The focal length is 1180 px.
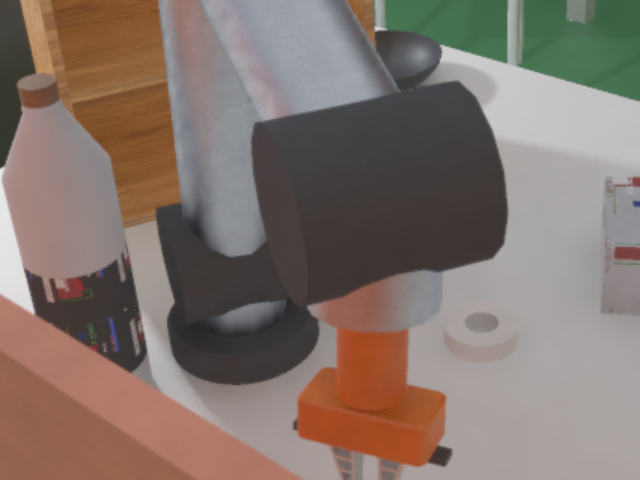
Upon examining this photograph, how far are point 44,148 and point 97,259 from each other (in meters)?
0.104

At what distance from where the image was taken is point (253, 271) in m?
1.035

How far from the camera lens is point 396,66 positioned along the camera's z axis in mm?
1616

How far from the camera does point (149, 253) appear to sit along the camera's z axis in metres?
1.277

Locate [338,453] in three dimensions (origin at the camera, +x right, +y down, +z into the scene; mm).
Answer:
(12, 137, 763)

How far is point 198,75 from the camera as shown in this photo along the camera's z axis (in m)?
0.887

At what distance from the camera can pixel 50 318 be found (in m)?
0.997

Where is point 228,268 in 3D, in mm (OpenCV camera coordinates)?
(-80, 25, 1028)

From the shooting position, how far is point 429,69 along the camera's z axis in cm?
152.1

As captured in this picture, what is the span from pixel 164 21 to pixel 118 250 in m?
0.210

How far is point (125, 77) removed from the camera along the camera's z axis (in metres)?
1.245

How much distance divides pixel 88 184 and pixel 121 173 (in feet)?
1.558

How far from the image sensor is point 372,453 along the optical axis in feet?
2.394

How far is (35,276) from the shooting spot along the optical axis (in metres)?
0.978

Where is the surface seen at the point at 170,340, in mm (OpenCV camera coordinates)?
(-138, 94, 1104)
